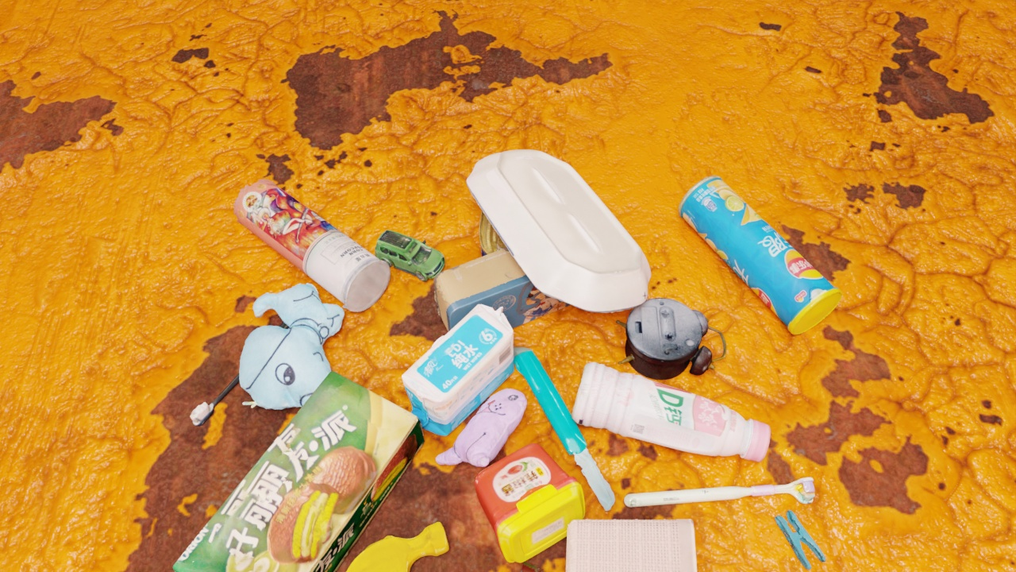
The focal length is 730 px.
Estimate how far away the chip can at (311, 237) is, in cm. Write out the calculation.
Opposite edges: (239, 193), (381, 295)
True size parallel to the image plane ≈ 21.7 cm
Apparent size = √((381 − 239)² + (295 − 193)²) = 175 px
Depth = focal length × true size / apparent size = 730 × 21.7 / 175 = 90.5 cm
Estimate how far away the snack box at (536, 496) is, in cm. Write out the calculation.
Opposite edges: (508, 455), (553, 545)
True size parallel to the image plane ≈ 9.7 cm
Apparent size = √((553 − 508)² + (545 − 455)²) = 101 px
Depth = focal length × true size / apparent size = 730 × 9.7 / 101 = 70.1 cm
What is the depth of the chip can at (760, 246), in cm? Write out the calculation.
Opposite edges: (692, 188), (823, 319)
True size parallel to the image plane ≈ 22.2 cm
Apparent size = √((823 − 692)² + (319 − 188)²) = 185 px
Depth = focal length × true size / apparent size = 730 × 22.2 / 185 = 87.6 cm
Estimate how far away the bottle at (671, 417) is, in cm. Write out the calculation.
Opposite edges: (578, 391), (769, 445)
True size parallel to the image plane ≈ 20.6 cm
Apparent size = √((769 − 578)² + (445 − 391)²) = 198 px
Depth = focal length × true size / apparent size = 730 × 20.6 / 198 = 75.9 cm
